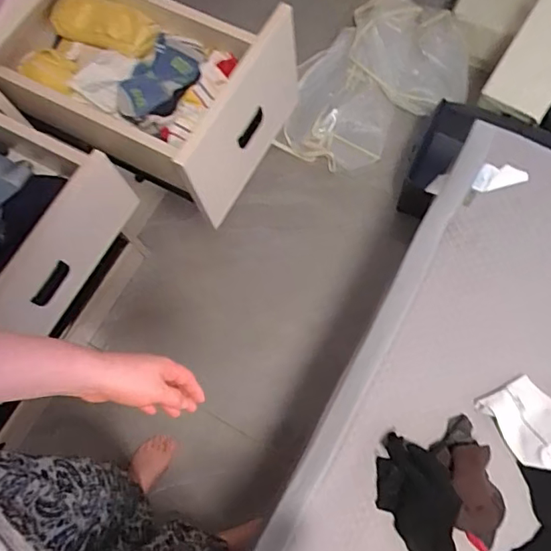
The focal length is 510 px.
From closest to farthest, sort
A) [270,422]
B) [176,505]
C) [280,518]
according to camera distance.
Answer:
[280,518] → [176,505] → [270,422]

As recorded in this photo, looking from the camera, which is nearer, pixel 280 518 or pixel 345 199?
pixel 280 518

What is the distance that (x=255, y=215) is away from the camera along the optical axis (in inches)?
60.89

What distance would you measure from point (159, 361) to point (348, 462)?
1.374ft

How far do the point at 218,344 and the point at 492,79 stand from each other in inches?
41.67

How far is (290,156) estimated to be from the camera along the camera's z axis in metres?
1.554

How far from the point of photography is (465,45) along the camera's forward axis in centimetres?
152.7

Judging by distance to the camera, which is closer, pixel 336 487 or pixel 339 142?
pixel 336 487

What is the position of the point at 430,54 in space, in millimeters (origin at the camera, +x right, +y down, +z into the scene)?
(494, -702, 1590)

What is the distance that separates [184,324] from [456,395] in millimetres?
905

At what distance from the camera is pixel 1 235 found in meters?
0.860

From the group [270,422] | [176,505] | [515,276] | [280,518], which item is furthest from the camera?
[270,422]

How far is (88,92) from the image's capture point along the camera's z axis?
0.850m

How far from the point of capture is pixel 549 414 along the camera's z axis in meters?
0.793

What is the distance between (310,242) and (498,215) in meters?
0.711

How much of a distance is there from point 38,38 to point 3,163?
25.6cm

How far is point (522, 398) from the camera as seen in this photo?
81.4cm

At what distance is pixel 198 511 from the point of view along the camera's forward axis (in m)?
1.333

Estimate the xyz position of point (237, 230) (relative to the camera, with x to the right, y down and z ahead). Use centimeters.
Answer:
(-11.1, -13.5, 154.6)

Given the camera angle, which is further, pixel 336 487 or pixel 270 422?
pixel 270 422

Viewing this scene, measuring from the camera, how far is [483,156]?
0.949 meters

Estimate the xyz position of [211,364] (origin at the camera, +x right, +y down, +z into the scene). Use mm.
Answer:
(-186, 265, 1534)

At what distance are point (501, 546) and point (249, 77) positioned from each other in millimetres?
815
